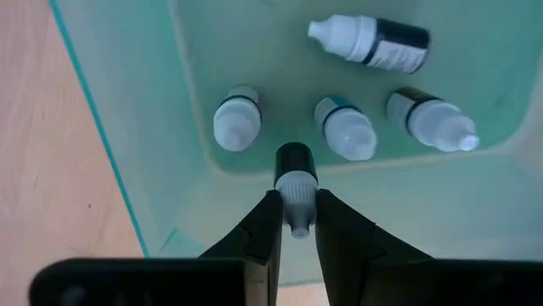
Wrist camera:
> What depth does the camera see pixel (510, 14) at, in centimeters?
12.1 centimeters
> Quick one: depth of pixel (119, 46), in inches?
4.8 inches
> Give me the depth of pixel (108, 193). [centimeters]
15.3 centimeters
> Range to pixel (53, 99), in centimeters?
13.1 centimeters
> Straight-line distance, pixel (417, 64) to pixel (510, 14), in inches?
2.2 inches
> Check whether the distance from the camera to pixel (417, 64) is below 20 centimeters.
yes
